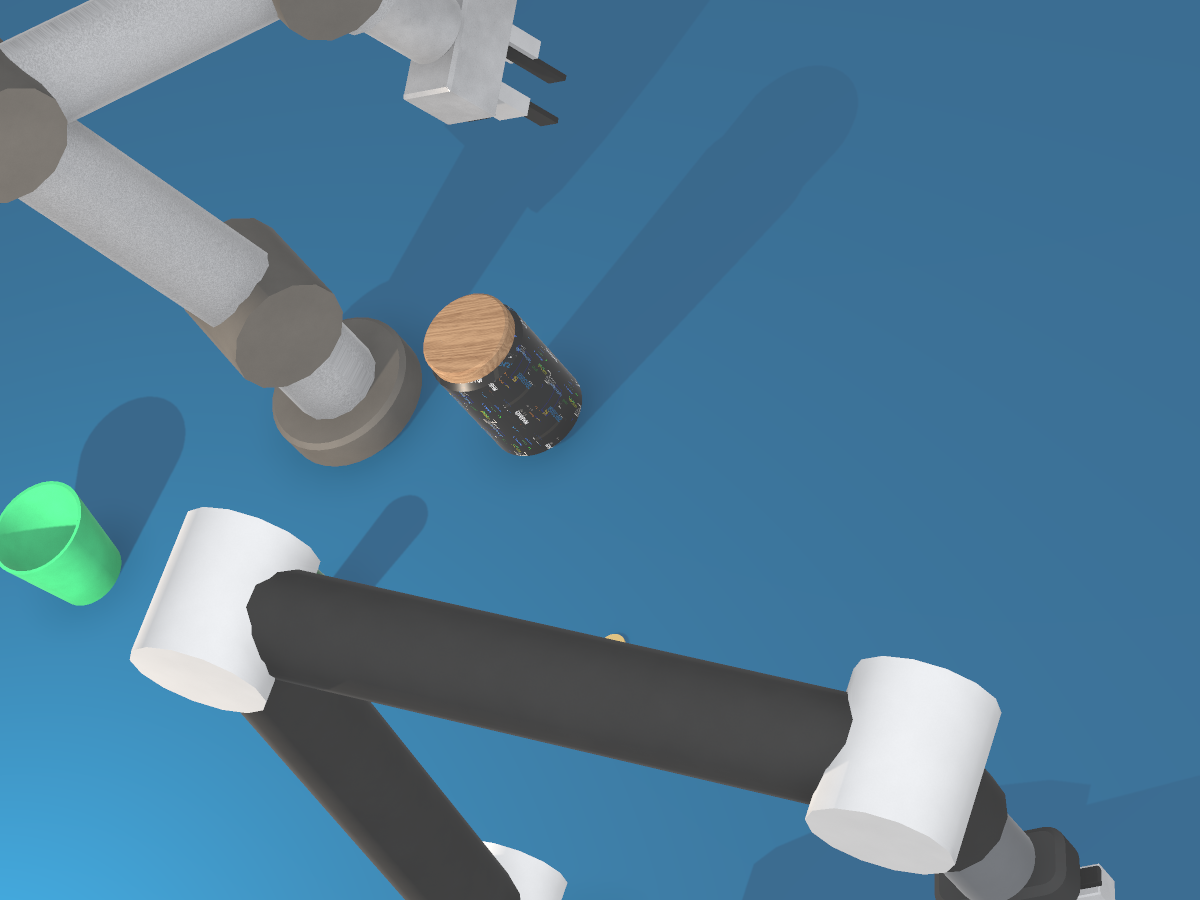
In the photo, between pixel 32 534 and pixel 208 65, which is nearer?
pixel 32 534

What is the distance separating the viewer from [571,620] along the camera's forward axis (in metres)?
2.82

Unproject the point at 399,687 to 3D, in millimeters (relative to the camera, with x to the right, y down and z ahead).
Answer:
(-112, 132, 2066)

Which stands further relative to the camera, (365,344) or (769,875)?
(365,344)

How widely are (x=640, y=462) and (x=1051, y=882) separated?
854mm

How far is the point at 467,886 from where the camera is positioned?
2.44m

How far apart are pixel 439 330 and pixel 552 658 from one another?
2.782 feet

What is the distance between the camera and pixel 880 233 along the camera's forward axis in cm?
287.3

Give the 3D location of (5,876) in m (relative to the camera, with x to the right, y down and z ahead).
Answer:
(-0.473, 0.340, 2.950)

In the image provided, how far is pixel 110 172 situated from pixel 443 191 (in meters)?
0.45

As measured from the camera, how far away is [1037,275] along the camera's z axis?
9.133 ft

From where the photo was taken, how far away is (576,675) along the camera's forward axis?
79.89 inches

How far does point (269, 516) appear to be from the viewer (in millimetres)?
3014

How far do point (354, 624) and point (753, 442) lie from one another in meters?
0.80

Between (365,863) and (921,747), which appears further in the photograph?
(365,863)

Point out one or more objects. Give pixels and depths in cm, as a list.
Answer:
- jar (502, 374): 282.9 cm

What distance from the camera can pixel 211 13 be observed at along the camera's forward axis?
2701 mm

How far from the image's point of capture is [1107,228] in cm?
277.6
